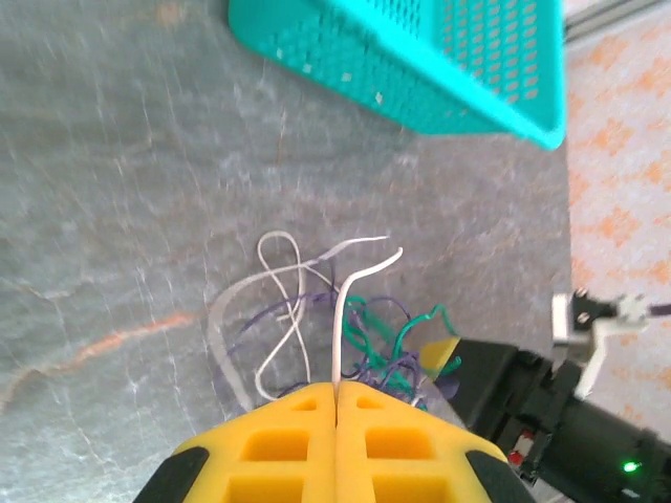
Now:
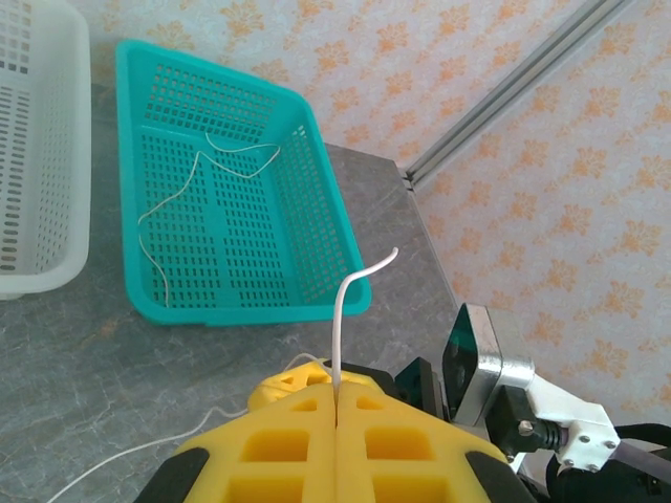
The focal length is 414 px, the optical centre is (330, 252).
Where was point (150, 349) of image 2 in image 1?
[228, 82]
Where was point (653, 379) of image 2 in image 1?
out of view
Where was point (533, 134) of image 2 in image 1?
out of view
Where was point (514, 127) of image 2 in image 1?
out of view
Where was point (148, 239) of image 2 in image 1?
out of view
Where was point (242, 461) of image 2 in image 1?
on the gripper
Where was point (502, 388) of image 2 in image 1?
moved
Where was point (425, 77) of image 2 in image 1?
out of view
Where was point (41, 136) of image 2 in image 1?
out of view
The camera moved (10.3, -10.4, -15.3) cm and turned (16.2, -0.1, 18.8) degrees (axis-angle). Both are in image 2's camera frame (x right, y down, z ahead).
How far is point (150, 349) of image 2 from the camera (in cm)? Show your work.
Match in image 1: (228, 82)
Lens distortion: small
Without the rotation = (228, 82) rotated by (-16.2, 0.1, -18.8) degrees = (207, 244)
Shift in y = 244 - 349 = -105 px
Pixels from centre = 244 - 252 = -8 px
Depth = (focal length · move down - pixels from centre · move ahead) / shift = (414 · (-10.4) - (-8) · (-15.3)) / (-105) = (-4305.6 - 122.4) / (-105) = -4428 / (-105) = 42.2 cm
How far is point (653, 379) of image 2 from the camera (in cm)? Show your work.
Match in image 1: out of view, so can't triangulate
Depth ≈ 57.5 cm
